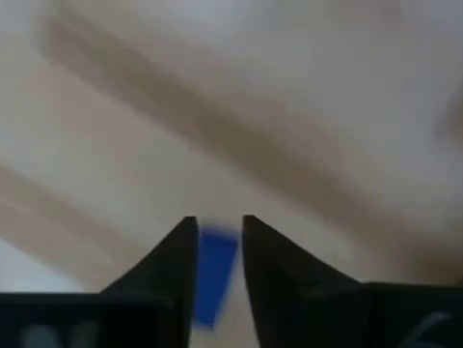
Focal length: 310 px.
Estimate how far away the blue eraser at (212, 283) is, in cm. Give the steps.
True span ≈ 4.6 cm
Edges: (206, 327), (220, 229)
Span in the image = √((220 − 206)² + (327 − 229)²) = 99 px
Distance from the camera = focal length × true span ÷ span in the image = 310 × 4.6 ÷ 99 = 14.4 cm
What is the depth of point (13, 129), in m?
0.141
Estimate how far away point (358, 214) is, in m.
0.135
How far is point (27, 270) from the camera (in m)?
0.158
